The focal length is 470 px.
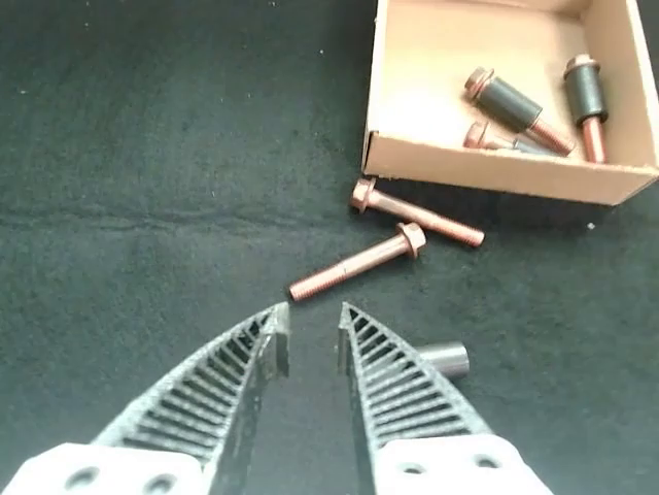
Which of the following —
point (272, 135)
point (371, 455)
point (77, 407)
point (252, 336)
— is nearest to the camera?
point (371, 455)

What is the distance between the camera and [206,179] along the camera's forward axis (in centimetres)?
24.9

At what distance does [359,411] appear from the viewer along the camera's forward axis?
3.52 inches

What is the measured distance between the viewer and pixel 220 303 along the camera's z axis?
225 mm

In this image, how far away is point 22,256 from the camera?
0.23 meters

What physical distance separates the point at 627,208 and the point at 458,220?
3.71 inches

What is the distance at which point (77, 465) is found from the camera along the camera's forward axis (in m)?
0.07

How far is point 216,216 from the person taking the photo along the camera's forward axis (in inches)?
9.52

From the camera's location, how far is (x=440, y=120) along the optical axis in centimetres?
25.9

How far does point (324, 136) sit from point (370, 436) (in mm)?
205

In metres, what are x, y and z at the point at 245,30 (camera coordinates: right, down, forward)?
(-0.046, -0.130, 0.289)

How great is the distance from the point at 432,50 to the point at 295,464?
235 millimetres

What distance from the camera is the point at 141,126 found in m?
0.26

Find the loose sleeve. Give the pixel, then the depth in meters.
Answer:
[442, 359], 0.210 meters

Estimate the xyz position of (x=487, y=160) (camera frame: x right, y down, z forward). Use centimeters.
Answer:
(8.1, -3.9, 22.8)

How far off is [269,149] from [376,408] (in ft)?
0.64

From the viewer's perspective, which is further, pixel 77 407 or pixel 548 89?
pixel 548 89

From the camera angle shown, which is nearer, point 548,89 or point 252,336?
point 252,336
